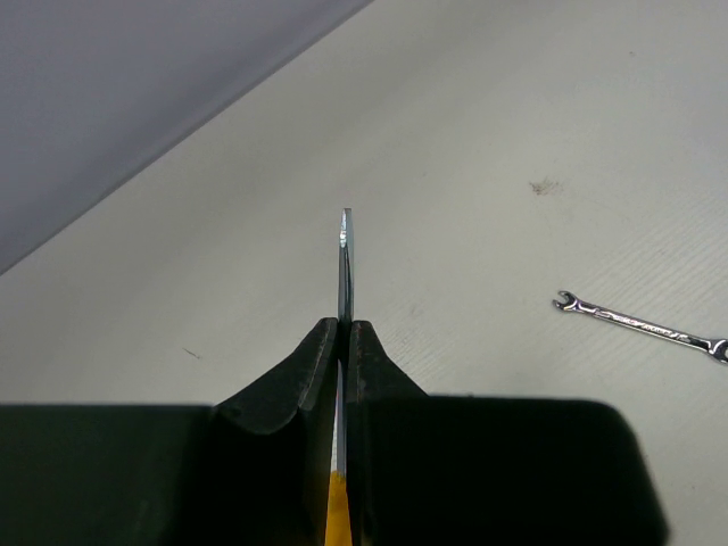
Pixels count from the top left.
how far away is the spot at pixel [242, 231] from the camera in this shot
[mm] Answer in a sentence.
Measured from the camera, the spot at pixel [242, 231] is 374mm away.

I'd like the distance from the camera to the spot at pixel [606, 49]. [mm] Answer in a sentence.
The picture puts the spot at pixel [606, 49] at a depth of 357mm.

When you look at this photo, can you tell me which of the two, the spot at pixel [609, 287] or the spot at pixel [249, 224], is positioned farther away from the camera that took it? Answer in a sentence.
Between the spot at pixel [609, 287] and the spot at pixel [249, 224], the object deeper in the scene is the spot at pixel [249, 224].

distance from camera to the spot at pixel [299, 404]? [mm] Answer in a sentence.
The spot at pixel [299, 404] is at a depth of 84mm.

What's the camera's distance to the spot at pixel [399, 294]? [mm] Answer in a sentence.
In this image, the depth of the spot at pixel [399, 294] is roughly 325mm.

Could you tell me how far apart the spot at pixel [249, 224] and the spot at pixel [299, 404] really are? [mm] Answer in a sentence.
The vector from the spot at pixel [249, 224] to the spot at pixel [299, 404] has a length of 310mm.

